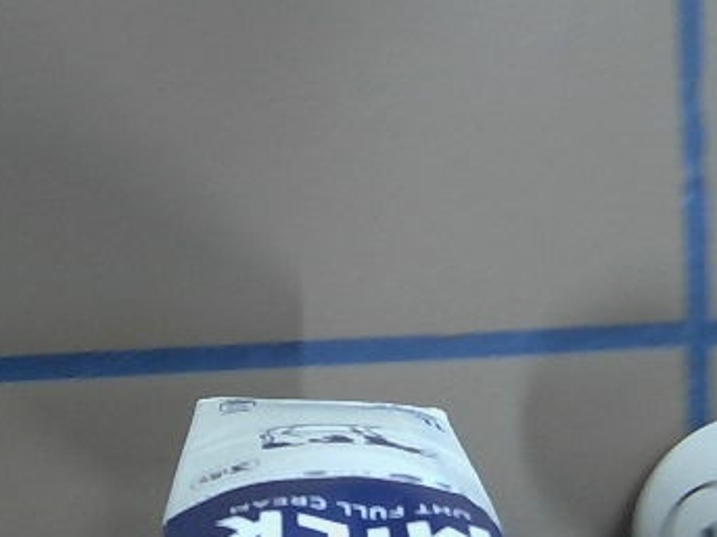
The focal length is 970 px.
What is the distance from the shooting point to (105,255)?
34.8 centimetres

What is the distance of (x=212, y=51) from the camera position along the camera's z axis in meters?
0.353

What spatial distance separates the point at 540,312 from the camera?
0.373 meters

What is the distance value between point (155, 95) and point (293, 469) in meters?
0.184

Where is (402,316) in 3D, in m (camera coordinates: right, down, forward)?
(0.016, 0.018, 0.365)

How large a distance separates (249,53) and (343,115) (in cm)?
4.1

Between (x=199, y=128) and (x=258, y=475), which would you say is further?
(x=199, y=128)

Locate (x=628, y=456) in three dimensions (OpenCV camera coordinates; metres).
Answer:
(0.102, 0.072, 0.379)

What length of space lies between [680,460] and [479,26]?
17.6cm

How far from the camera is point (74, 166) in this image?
0.346 metres

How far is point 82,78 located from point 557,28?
17.5cm

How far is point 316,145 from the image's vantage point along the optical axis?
359 mm

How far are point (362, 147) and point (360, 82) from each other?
0.078 feet

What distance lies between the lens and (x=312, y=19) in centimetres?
35.9

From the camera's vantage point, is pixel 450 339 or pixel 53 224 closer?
pixel 53 224

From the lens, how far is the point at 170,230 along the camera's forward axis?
352mm

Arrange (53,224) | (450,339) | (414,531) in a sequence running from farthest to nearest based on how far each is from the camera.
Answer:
(450,339)
(53,224)
(414,531)

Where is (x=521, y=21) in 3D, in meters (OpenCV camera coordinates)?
(0.060, -0.091, 0.370)

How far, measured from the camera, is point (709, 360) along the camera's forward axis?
38.3 cm

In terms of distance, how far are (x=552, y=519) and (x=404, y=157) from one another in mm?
148

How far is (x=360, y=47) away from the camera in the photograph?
361mm

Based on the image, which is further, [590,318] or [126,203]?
[590,318]

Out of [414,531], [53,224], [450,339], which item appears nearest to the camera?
[414,531]
